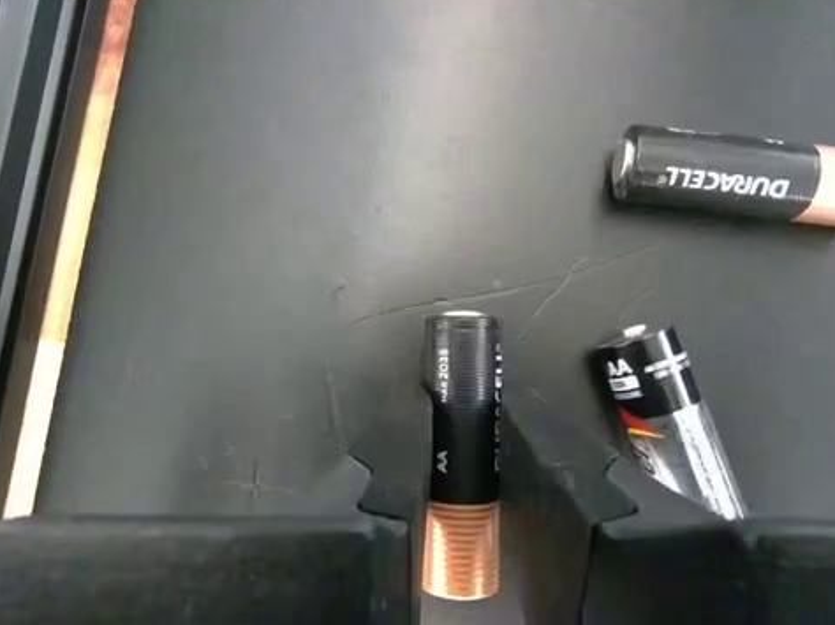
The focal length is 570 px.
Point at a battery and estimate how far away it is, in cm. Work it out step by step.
Location: (731, 175)
Edge pixels: (757, 216), (765, 139)
Size in the image = √((765 − 757)² + (216 − 139)²) = 77 px
Actual size ≈ 1.3 cm
Distance from the camera = focal length × actual size ÷ size in the image = 570 × 1.3 ÷ 77 = 9.6 cm
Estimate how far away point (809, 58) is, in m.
0.107
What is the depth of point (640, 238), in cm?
10.5
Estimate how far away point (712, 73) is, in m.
0.107
